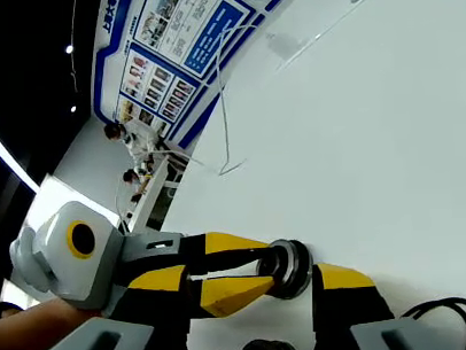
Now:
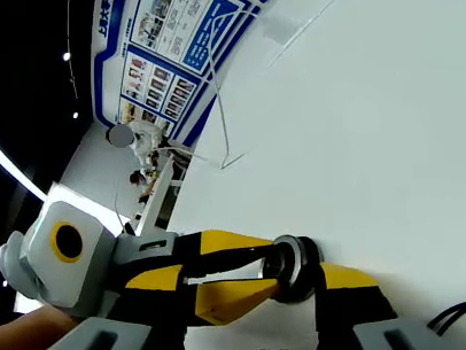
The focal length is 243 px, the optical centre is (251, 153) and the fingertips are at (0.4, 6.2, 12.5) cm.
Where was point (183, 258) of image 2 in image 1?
[186, 258]
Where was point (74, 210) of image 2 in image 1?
[88, 209]
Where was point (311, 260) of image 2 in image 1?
[302, 261]
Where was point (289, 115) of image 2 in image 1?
[288, 130]
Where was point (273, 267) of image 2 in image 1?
[269, 267]
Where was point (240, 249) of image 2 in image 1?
[241, 250]
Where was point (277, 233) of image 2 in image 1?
[272, 237]
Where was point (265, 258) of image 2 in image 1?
[262, 259]
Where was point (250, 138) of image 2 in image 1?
[249, 145]
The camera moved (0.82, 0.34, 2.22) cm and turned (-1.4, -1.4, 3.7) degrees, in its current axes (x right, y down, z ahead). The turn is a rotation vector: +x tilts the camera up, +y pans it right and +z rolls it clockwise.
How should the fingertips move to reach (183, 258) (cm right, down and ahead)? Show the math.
Match in image 1: (186, 258)
Lens distortion: too large to triangulate
Depth by eye ≈ 14.4 cm
Right of the camera ≈ -4.5 cm
Down from the camera ≈ 6.9 cm
From the fingertips = (right, down, depth) − fingertips = (-4.5, 6.9, 14.4) − (0.4, 6.2, 12.5) = (-4.9, 0.7, 1.9) cm
If I closed now, would that point be between the fingertips? no
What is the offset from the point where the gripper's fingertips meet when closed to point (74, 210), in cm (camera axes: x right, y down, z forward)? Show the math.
Match in image 1: (88, 209)
Lens distortion: too large to triangulate
Depth by eye ≈ 13.1 cm
Right of the camera ≈ -12.2 cm
Down from the camera ≈ 3.9 cm
From the fingertips = (right, down, depth) − fingertips = (-12.2, 3.9, 13.1) − (0.4, 6.2, 12.5) = (-12.6, -2.3, 0.6) cm
If I closed now, would that point be between the fingertips? no
